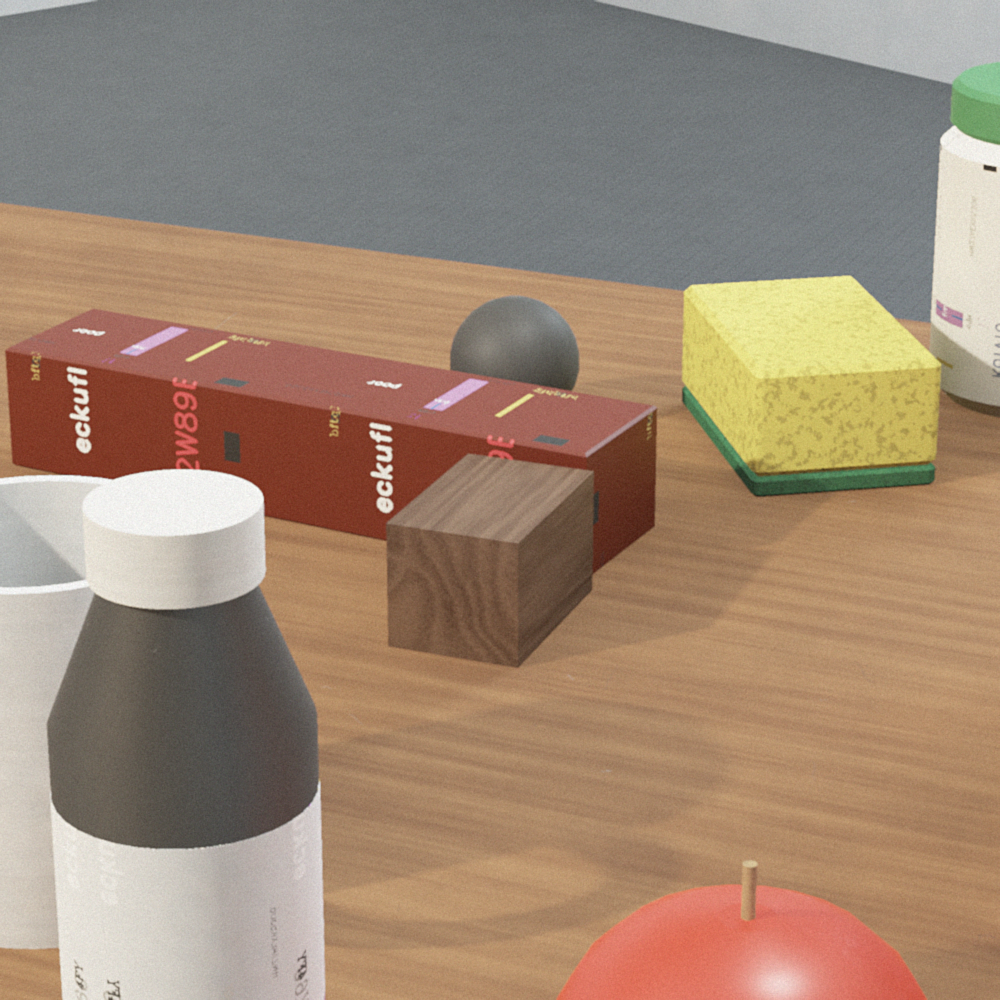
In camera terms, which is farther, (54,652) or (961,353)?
(961,353)

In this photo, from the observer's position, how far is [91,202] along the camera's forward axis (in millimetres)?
3442

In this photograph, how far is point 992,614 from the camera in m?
0.782

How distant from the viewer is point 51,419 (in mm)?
871

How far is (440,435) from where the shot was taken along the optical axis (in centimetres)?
80.8

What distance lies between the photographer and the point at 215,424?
33.21 inches

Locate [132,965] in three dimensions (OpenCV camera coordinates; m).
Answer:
(-0.062, 0.079, 0.506)

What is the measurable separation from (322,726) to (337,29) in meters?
3.652

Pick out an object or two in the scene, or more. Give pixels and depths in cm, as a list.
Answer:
- block [490,559]: 74.3 cm
- box [309,422]: 82.8 cm

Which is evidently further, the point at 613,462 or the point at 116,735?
the point at 613,462

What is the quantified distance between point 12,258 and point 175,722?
616mm

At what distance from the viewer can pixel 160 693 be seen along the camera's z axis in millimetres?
492

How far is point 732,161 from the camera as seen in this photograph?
361.1 centimetres

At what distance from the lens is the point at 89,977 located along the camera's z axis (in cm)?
51.2

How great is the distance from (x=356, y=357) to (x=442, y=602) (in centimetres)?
13.2

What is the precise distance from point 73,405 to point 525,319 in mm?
137

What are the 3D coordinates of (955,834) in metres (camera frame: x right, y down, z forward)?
(0.102, 0.075, 0.668)

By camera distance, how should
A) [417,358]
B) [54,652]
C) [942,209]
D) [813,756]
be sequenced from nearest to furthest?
[54,652], [813,756], [942,209], [417,358]
